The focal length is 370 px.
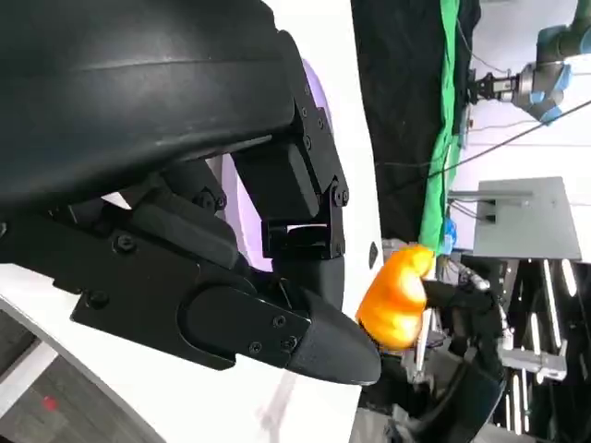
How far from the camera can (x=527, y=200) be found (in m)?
1.23

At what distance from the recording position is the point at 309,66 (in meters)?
0.34

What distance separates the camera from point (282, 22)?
0.32m
